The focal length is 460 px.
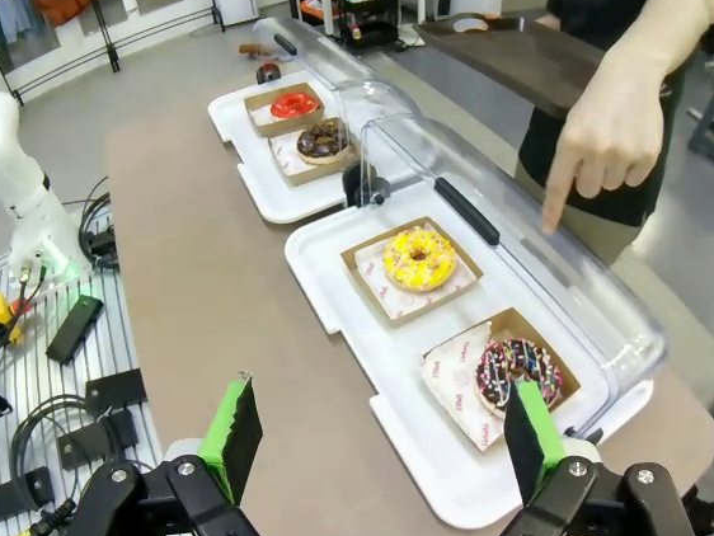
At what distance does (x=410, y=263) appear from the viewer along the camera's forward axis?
1.927 feet

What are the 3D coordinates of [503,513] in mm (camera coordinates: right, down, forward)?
(144, 242, 394)

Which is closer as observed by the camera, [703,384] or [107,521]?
[107,521]

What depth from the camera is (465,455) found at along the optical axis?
45.2 cm

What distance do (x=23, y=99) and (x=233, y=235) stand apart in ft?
12.17

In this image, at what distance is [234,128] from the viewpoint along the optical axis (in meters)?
0.88

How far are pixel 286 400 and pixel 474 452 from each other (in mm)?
221

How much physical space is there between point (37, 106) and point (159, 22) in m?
1.26

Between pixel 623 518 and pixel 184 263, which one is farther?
pixel 184 263

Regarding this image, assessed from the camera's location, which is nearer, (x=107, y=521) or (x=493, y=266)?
(x=107, y=521)

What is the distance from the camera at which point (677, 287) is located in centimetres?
161.4

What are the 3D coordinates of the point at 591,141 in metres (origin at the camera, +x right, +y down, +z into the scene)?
(0.173, -0.093, 0.301)

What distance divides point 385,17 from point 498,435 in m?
3.17

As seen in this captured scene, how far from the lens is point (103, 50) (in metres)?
3.16

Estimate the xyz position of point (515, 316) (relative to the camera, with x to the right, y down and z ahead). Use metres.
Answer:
(0.189, 0.058, 0.527)

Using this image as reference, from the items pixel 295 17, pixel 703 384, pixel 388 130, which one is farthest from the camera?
pixel 295 17

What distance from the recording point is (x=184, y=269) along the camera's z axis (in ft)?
2.17

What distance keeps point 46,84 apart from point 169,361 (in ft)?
12.40

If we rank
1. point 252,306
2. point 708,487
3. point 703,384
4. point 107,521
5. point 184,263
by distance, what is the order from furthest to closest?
point 703,384 > point 708,487 > point 184,263 > point 252,306 > point 107,521

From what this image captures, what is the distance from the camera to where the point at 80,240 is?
890 mm

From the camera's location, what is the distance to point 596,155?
30.2cm

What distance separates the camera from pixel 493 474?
0.43 meters

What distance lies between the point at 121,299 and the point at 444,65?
2728 millimetres
